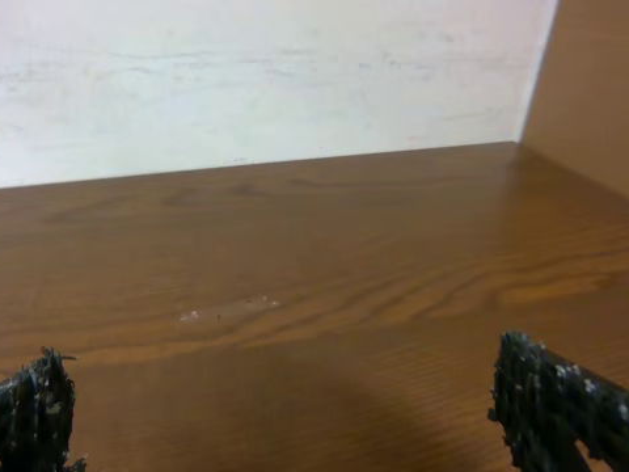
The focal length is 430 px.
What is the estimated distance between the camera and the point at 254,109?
585 millimetres

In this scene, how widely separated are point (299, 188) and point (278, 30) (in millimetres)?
204

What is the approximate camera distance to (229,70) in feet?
1.800

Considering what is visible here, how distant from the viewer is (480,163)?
65.7cm

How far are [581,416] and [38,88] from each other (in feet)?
1.977

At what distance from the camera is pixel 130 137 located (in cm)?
55.2

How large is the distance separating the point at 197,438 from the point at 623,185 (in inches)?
23.60

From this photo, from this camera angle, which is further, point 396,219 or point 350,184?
point 350,184

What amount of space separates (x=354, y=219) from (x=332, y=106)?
0.207 metres

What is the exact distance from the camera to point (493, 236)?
0.481m

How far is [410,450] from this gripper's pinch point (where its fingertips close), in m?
0.204

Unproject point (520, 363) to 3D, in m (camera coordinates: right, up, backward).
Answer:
(0.040, -0.025, -0.088)

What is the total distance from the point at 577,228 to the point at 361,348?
0.324 metres

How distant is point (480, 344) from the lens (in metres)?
0.342

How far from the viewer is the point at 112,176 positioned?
57.1 centimetres

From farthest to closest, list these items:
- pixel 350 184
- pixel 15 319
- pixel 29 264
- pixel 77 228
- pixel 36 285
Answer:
pixel 350 184 > pixel 77 228 > pixel 29 264 > pixel 36 285 > pixel 15 319

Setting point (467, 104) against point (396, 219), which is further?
point (467, 104)

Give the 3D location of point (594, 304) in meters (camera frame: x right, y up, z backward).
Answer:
(0.239, -0.059, -0.390)

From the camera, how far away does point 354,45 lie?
22.92 inches

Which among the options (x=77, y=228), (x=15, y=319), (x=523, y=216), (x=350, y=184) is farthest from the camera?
(x=350, y=184)

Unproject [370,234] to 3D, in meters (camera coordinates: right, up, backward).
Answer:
(0.059, 0.002, -0.472)

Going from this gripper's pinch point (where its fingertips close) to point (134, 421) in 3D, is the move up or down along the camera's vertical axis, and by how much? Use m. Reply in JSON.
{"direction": "down", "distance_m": 0.085}

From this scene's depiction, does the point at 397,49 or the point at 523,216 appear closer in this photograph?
the point at 523,216

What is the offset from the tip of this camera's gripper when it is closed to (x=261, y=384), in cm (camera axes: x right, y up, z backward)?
(-2.8, -7.0, -20.1)

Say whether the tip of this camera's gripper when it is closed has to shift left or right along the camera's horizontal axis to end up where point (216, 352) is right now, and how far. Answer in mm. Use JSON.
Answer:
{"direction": "left", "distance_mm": 65}

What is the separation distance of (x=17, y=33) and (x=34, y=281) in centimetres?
29.9

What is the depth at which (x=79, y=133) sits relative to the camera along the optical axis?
20.80 inches
